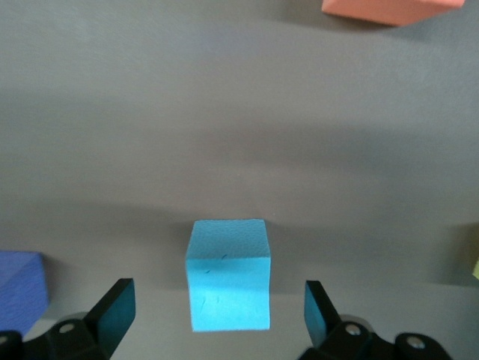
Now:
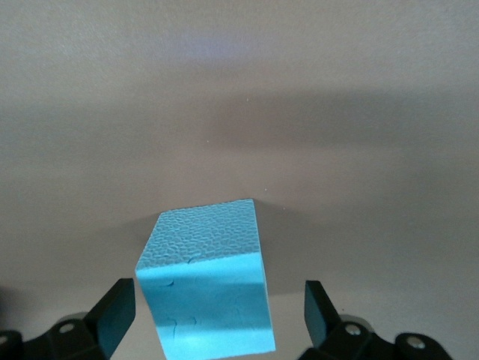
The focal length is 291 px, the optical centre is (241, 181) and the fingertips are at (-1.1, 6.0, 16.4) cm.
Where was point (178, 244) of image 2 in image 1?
[213, 244]
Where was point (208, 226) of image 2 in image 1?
[233, 235]
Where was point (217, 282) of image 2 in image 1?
[238, 275]
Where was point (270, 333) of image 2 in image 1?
[268, 316]
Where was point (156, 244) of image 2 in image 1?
[197, 243]
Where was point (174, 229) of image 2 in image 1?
[208, 234]
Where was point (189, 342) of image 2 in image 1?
[210, 315]
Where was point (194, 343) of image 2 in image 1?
[214, 317]
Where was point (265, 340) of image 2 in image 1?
[263, 321]
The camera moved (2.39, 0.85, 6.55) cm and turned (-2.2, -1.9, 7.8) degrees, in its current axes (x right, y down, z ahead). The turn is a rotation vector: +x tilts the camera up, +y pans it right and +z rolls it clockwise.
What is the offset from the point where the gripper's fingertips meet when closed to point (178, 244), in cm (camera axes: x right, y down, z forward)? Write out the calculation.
Match in image 1: (213, 244)
Lens distortion: small
Corrected for the turn = (213, 244) rotated by (2.2, 1.9, -7.8) degrees = (231, 235)
Shift in x = 231 - 178 = 53 px
Pixels from centre = 231 - 241 = -10 px
Depth = (focal length × move right - pixels from centre × move ahead) / shift = (291 × 2.39 - (-10) × 6.55) / 53 = (695.49 - (-65.5)) / 53 = 760.99 / 53 = 14.4 cm
Right of the camera = (x - centre x) × depth / focal length = (178 - 241) × 14.4 / 291 = -3.1 cm
Down from the camera = (y - centre y) × depth / focal length = (244 - 181) × 14.4 / 291 = 3.1 cm
Offset = (right, down, depth) - fingertips = (-3.1, 3.1, 14.4) - (-1.1, 6.0, 16.4) = (-2.0, -2.9, -2.0) cm
Between the fingers? no
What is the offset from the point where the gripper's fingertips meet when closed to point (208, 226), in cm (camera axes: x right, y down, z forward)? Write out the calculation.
Match in image 1: (233, 235)
Lens distortion: small
Corrected for the turn = (233, 235) rotated by (2.2, 1.9, -7.8) degrees = (249, 223)
Shift in x = 249 - 208 = 41 px
Pixels from centre = 249 - 241 = 8 px
Depth = (focal length × move right - pixels from centre × move ahead) / shift = (291 × 2.39 - 8 × 6.55) / 41 = (695.49 - 52.4) / 41 = 643.09 / 41 = 15.7 cm
Right of the camera = (x - centre x) × depth / focal length = (208 - 241) × 15.7 / 291 = -1.8 cm
Down from the camera = (y - centre y) × depth / focal length = (226 - 181) × 15.7 / 291 = 2.4 cm
Offset = (right, down, depth) - fingertips = (-1.8, 2.4, 15.7) - (-1.1, 6.0, 16.4) = (-0.7, -3.6, -0.7) cm
Between the fingers? no
